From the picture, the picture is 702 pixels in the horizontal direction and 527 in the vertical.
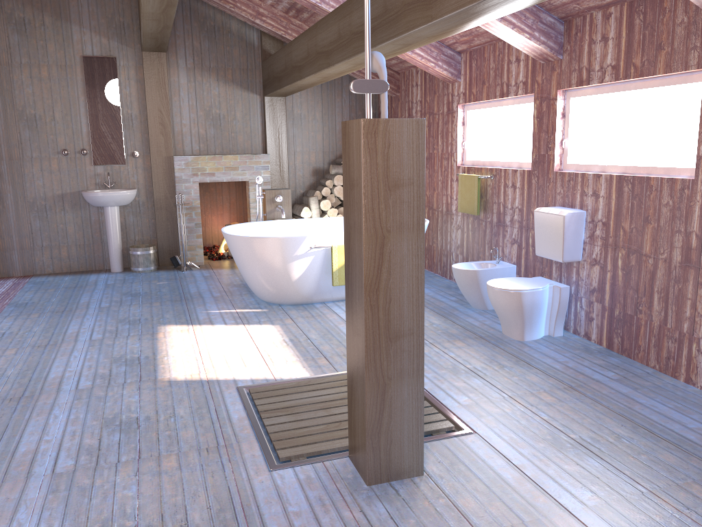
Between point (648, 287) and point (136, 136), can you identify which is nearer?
point (648, 287)

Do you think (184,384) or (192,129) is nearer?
(184,384)

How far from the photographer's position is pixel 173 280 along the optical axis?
652cm

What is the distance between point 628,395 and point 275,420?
6.34ft

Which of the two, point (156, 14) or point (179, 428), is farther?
point (156, 14)

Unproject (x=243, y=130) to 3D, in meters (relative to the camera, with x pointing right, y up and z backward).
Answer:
(-1.32, 1.63, -7.42)

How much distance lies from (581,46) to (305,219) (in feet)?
10.1

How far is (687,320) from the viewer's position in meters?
3.46

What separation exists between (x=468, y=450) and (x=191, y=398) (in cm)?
158

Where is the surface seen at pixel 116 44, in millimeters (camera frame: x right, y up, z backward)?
(-2633, 2448, -6817)

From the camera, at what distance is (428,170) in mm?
6617

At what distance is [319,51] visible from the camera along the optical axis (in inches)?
196

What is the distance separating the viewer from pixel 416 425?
2.53m

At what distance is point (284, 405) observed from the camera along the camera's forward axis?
3291 millimetres

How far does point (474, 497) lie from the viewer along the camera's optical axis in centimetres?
241

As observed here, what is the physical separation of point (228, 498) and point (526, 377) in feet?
6.48

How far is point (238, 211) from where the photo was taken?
8744 millimetres

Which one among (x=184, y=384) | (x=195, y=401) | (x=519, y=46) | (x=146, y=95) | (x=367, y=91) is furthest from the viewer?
(x=146, y=95)

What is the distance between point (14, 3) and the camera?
6442 mm

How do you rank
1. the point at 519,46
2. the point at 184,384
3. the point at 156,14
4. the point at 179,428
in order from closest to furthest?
the point at 179,428 < the point at 184,384 < the point at 519,46 < the point at 156,14

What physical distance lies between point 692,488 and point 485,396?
44.7 inches

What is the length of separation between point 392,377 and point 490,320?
8.30 ft

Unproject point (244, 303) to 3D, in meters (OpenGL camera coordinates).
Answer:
(-0.96, -0.36, -5.49)
